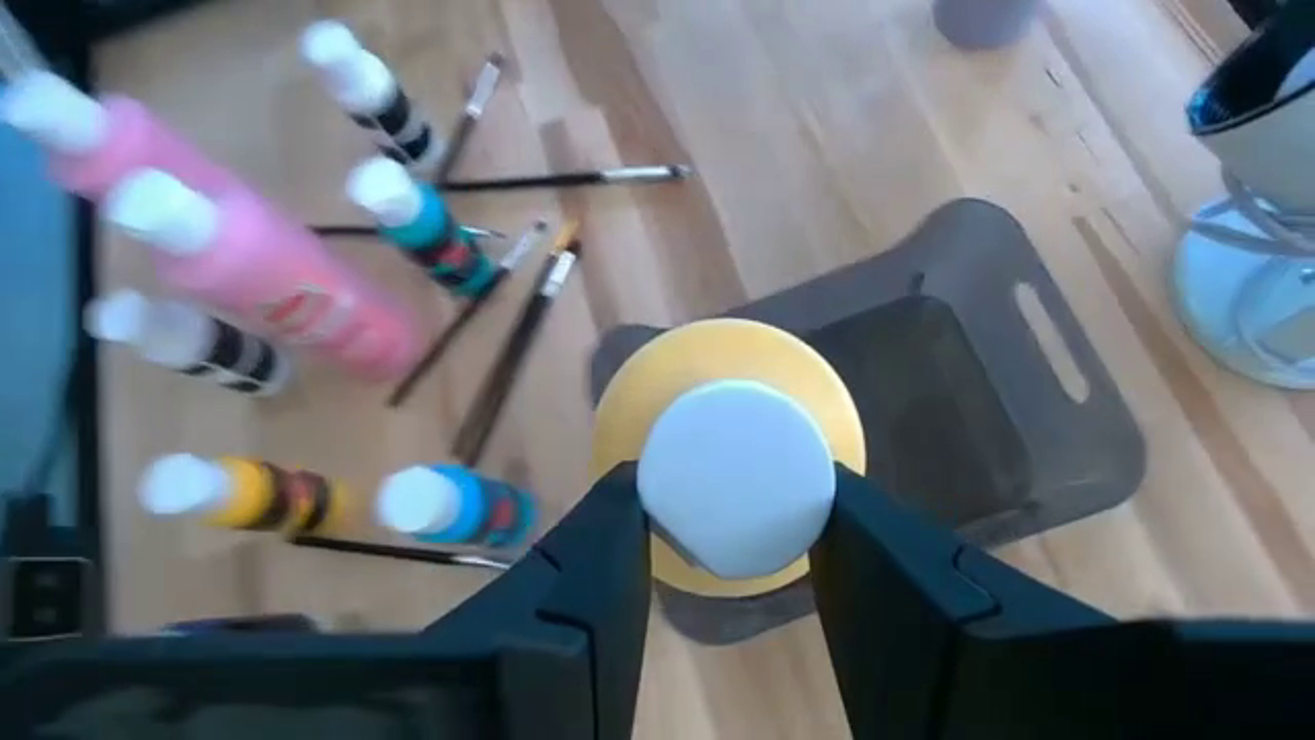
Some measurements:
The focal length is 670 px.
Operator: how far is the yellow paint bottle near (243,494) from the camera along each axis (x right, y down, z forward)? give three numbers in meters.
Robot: (-0.198, 0.056, 0.305)
